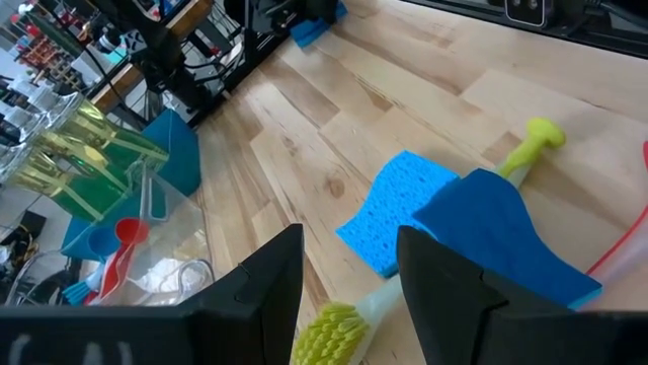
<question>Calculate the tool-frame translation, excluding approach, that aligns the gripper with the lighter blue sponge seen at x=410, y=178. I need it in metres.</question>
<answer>right 0.064; down 0.039</answer>
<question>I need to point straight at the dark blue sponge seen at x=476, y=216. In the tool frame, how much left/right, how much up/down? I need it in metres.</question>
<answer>right 0.092; down 0.040</answer>
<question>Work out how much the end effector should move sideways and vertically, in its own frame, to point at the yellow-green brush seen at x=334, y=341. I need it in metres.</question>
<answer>left 0.005; down 0.113</answer>
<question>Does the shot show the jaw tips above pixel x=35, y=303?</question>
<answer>yes</answer>
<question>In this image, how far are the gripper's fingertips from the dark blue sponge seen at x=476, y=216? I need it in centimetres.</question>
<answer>14.6</answer>
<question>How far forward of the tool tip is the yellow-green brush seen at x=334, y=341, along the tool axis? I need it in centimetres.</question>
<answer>7.0</answer>
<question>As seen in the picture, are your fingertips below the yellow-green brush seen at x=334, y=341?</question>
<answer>no</answer>
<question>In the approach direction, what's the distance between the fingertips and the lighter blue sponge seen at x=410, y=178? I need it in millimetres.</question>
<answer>182</answer>
